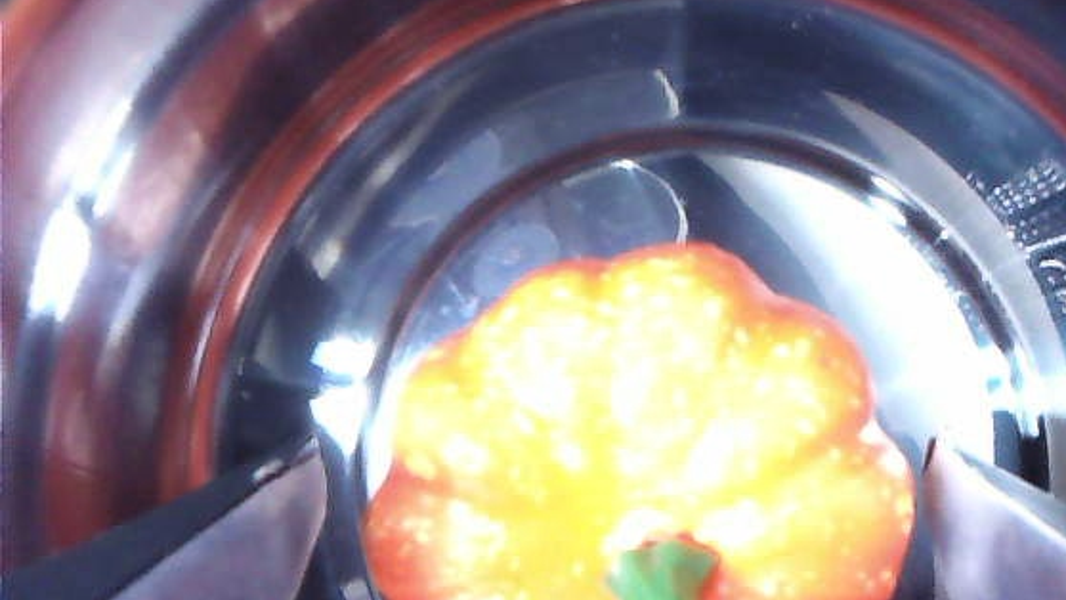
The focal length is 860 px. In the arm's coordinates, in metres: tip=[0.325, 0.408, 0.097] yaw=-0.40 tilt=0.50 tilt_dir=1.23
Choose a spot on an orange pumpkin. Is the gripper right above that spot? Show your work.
Orange pumpkin: at (629, 373)
Spot straight below the gripper: (626, 460)
Gap right in the image ~ 0.001 m
Gap up in the image ~ 0.012 m
Image right, in the arm's axes = (cos(yaw), sin(yaw)) = (cos(-0.40), sin(-0.40)) = (0.921, -0.389)
Image up, in the arm's axes = (-sin(yaw), cos(yaw)) = (0.389, 0.921)
Move = gap right * image right + gap up * image up = 0.001 * (0.921, -0.389) + 0.012 * (0.389, 0.921) = (0.006, 0.011) m
Goal = tip + move = (0.325, 0.408) + (0.006, 0.011) = (0.331, 0.419) m
Length of the move = sqrt(0.006**2 + 0.011**2) = 0.013 m
Lined up (within 0.02 m)? 0.013 < 0.02, so yes
